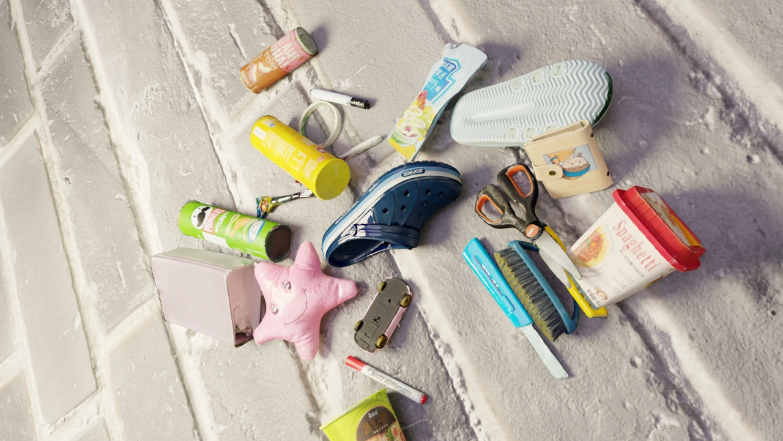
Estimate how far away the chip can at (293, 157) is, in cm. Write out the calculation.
Edge pixels: (252, 126), (345, 188)
Actual size across the line of sight ≈ 19.1 cm
Size in the image = √((345 − 252)² + (188 − 126)²) = 112 px
Focal length ≈ 560 px
Depth = focal length × actual size / size in the image = 560 × 19.1 / 112 = 95.5 cm
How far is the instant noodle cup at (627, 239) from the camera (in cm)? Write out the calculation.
Edge pixels: (575, 282), (692, 232)
Actual size across the line of sight ≈ 15.2 cm
Size in the image = √((692 − 575)² + (282 − 232)²) = 127 px
Depth = focal length × actual size / size in the image = 560 × 15.2 / 127 = 67.0 cm
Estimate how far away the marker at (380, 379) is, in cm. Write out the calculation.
Edge pixels: (345, 359), (426, 401)
Actual size across the line of sight ≈ 13.8 cm
Size in the image = √((426 − 345)² + (401 − 359)²) = 91 px
Depth = focal length × actual size / size in the image = 560 × 13.8 / 91 = 84.9 cm
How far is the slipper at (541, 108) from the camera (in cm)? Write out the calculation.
Edge pixels: (450, 132), (612, 85)
Actual size across the line of sight ≈ 23.4 cm
Size in the image = √((612 − 450)² + (132 − 85)²) = 169 px
Depth = focal length × actual size / size in the image = 560 × 23.4 / 169 = 77.5 cm
